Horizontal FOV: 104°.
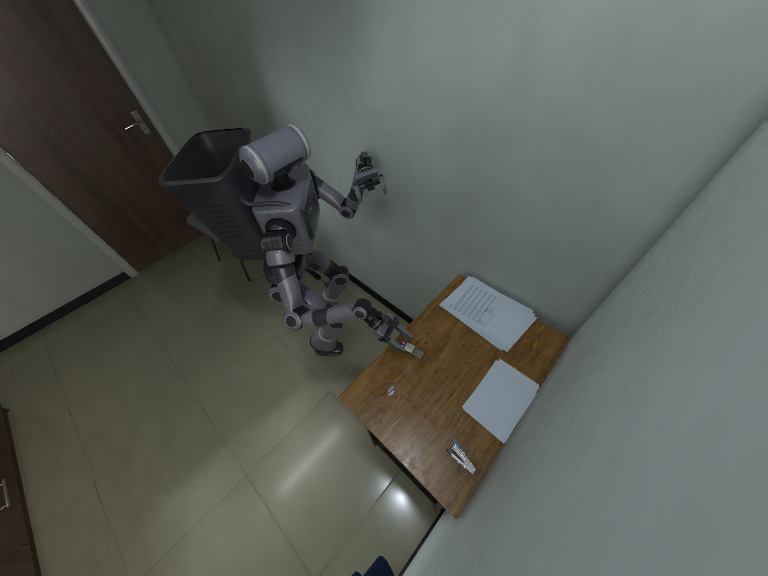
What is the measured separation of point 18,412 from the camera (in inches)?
75.51

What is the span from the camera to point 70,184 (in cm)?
203.5

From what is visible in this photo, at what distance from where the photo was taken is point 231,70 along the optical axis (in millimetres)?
1692

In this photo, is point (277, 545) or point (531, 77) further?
point (277, 545)

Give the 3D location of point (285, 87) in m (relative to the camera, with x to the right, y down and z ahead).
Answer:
(-0.476, -0.968, 1.438)

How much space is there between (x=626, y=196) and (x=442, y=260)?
758 mm

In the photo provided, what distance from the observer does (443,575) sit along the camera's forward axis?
0.55 m

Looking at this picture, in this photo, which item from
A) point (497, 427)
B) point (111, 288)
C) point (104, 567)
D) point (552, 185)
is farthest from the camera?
point (111, 288)

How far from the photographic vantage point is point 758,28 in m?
0.48

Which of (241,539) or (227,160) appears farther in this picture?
(241,539)

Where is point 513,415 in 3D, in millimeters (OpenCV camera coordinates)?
(422, 416, 971)

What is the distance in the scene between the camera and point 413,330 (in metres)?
1.19

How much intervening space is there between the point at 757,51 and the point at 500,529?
0.85 m

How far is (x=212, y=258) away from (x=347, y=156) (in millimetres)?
1885

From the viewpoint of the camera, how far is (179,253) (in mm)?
2751

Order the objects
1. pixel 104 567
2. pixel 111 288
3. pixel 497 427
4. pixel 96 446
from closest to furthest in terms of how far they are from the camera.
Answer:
1. pixel 497 427
2. pixel 104 567
3. pixel 96 446
4. pixel 111 288

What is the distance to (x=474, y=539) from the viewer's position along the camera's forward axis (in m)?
0.51

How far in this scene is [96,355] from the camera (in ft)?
7.02

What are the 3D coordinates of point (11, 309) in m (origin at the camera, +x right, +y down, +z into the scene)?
(-2.674, 0.154, 2.139)

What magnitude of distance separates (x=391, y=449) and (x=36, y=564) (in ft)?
6.37

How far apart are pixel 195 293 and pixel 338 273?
140.2 centimetres

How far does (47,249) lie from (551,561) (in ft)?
10.45

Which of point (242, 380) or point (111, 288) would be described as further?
point (111, 288)
